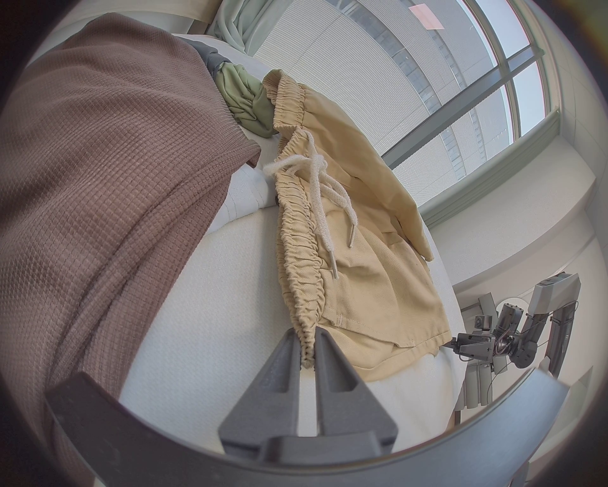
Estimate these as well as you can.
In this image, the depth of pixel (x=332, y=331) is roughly 9.3cm.
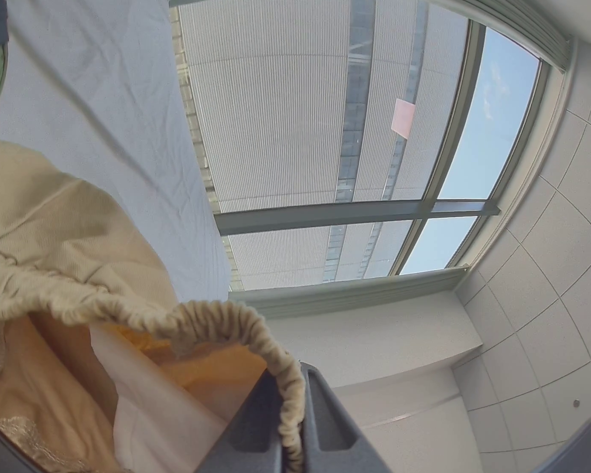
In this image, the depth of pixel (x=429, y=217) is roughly 166.5cm.
